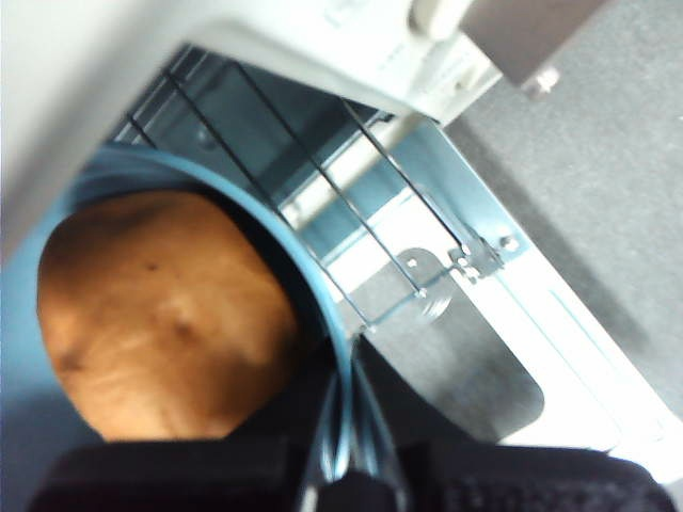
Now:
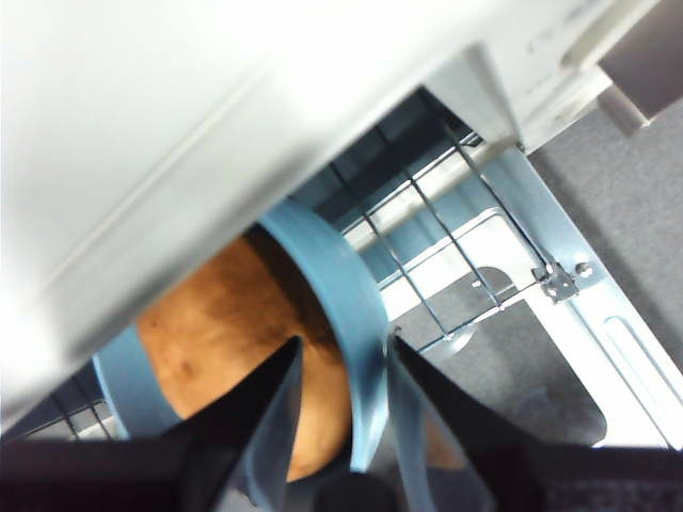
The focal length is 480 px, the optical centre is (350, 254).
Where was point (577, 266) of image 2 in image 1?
[501, 239]
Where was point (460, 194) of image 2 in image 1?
[379, 174]
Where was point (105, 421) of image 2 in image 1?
hidden
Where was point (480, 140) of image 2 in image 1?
[390, 115]
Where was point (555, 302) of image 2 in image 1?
[483, 278]
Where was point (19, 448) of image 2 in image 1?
on the gripper
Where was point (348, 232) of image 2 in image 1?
hidden
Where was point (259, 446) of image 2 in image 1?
on the gripper
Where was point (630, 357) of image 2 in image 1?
[560, 328]
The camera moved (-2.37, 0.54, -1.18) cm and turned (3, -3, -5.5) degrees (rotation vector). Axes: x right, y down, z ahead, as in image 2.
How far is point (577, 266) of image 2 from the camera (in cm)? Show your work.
In image 1: (501, 239)
Lens distortion: small
With the camera's turn undone = (501, 239) rotated by (-3, 3, 5.5) degrees = (529, 280)
Shift in x = 529 − 577 = -48 px
Pixels from centre = 529 − 350 = 179 px
Depth = (focal length × move right − pixels from centre × move ahead) / shift = (480 × (-2.37) − 179 × (-1.18)) / (-48) = (-1137.6 − (-211.22)) / (-48) = -926.38 / (-48) = 19.3 cm
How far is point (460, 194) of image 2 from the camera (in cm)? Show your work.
In image 1: (379, 174)
Lens distortion: small
With the camera's turn undone = (379, 174) rotated by (-3, 3, 5.5) degrees = (410, 204)
Shift in x = 410 − 460 = -50 px
Pixels from centre = 410 − 350 = 60 px
Depth = (focal length × move right − pixels from centre × move ahead) / shift = (480 × (-2.37) − 60 × (-1.18)) / (-50) = (-1137.6 − (-70.8)) / (-50) = -1066.8 / (-50) = 21.3 cm
